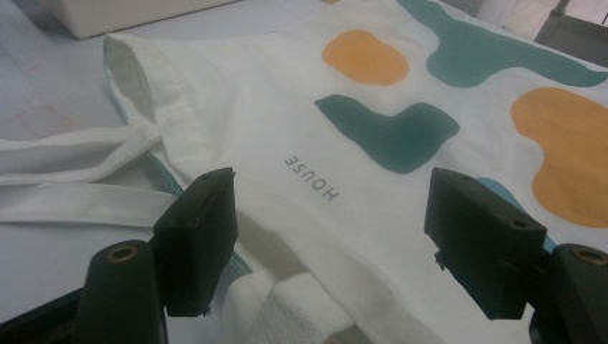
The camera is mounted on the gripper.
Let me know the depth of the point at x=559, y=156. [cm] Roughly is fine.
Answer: Approx. 23 cm.
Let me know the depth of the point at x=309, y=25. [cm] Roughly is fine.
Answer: Approx. 36 cm.
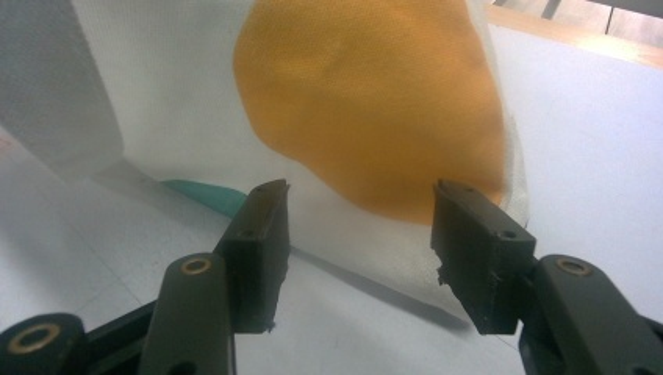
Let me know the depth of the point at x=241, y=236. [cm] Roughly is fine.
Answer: Approx. 7 cm.
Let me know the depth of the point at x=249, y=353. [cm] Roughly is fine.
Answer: Approx. 15 cm.
